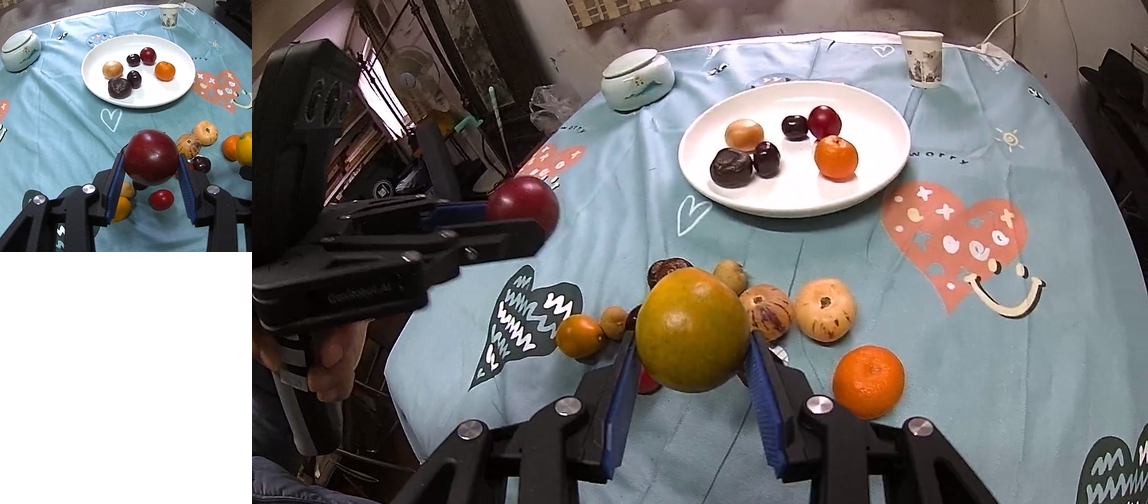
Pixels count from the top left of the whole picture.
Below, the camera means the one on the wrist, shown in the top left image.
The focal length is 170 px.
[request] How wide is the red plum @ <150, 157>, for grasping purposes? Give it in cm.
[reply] 3.7 cm
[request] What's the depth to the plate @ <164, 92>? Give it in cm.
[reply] 35.1 cm
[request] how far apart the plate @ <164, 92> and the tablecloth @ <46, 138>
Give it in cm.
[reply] 25.4 cm
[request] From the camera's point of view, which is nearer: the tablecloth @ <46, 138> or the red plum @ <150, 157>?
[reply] the red plum
